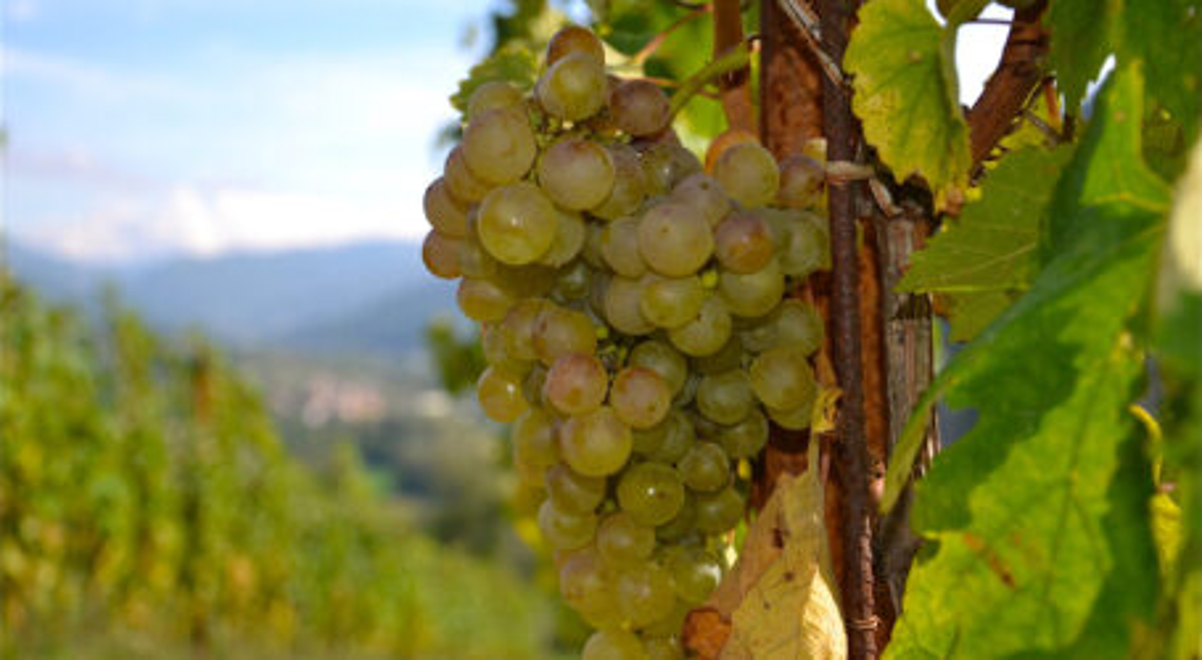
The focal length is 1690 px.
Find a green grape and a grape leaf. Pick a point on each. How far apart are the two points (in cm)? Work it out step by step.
Green grape: pixel (516, 223), depth ≈ 32.1 cm
Grape leaf: pixel (989, 241), depth ≈ 30.3 cm
Gap in the image plane ≈ 8.6 cm
Depth gap = 32.1 − 30.3 = 1.8 cm
Total distance = √(gap in the image plane² + depth gap²) = √(8.6² + 1.8²) = 8.8 cm
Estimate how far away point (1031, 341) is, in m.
0.246
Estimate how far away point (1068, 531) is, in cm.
24.5
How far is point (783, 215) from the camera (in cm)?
33.8
